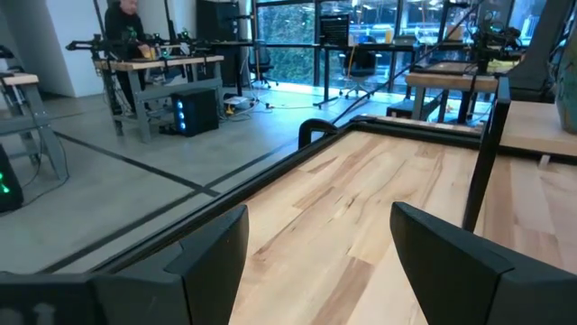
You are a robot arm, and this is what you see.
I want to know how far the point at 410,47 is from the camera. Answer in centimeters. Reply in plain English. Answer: The camera is separated from the point at 410,47 by 342.2 centimeters.
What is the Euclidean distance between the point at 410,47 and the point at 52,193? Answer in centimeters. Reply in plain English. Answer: Taking depth into account, the point at 410,47 and the point at 52,193 are 377.5 centimeters apart.
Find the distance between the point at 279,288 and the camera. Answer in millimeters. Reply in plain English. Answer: The point at 279,288 lies at roughly 307 millimeters from the camera.
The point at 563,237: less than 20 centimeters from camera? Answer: no
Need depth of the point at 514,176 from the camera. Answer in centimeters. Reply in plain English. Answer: The point at 514,176 lies at roughly 53.8 centimeters from the camera.
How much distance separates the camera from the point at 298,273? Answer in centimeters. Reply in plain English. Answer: From where the picture was taken, the point at 298,273 is about 32.6 centimeters away.
